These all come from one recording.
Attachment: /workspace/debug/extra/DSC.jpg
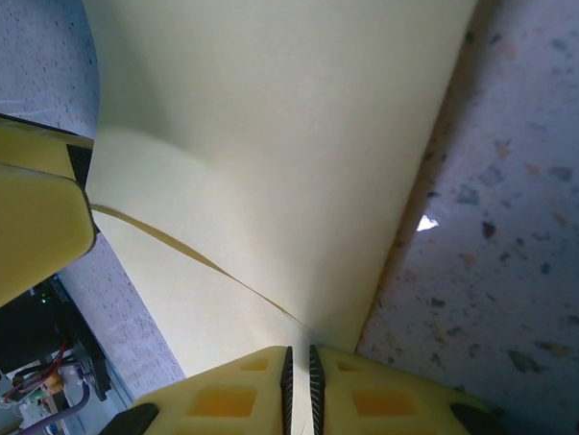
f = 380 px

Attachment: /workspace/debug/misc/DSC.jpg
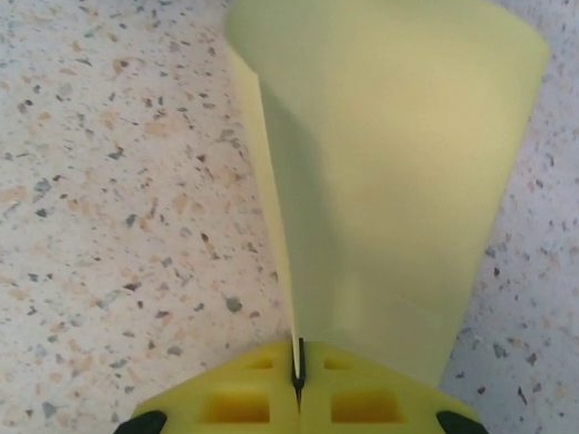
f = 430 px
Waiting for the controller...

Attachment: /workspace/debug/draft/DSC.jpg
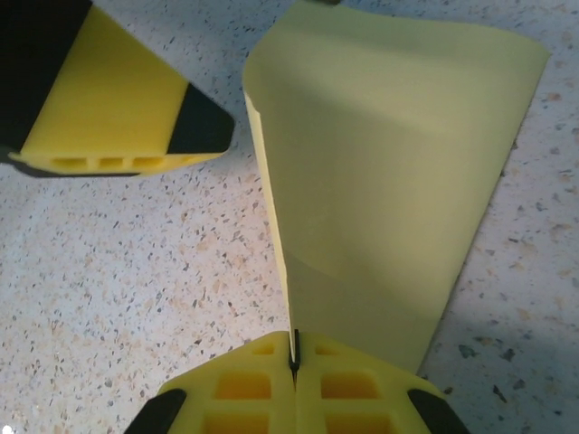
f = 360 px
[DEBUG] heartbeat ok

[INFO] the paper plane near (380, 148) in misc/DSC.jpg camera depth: 11.9 centimeters
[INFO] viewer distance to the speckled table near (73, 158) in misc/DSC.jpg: 10.2 centimeters
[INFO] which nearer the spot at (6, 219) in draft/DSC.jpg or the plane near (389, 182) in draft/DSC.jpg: the plane near (389, 182) in draft/DSC.jpg
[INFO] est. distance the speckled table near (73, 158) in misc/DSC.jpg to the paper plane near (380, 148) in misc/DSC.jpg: 7.9 centimeters
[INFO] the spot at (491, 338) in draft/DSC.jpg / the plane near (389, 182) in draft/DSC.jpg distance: 5.6 centimeters
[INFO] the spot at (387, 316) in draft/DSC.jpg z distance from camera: 10.8 centimeters
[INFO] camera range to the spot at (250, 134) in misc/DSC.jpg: 11.4 centimeters
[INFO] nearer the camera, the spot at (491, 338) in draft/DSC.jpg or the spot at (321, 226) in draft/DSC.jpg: the spot at (491, 338) in draft/DSC.jpg
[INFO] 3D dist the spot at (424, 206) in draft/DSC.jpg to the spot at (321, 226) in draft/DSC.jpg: 3.6 centimeters
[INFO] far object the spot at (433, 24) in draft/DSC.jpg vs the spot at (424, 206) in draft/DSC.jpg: the spot at (433, 24) in draft/DSC.jpg
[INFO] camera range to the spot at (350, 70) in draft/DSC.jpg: 14.3 centimeters
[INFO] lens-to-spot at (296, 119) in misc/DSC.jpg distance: 11.6 centimeters
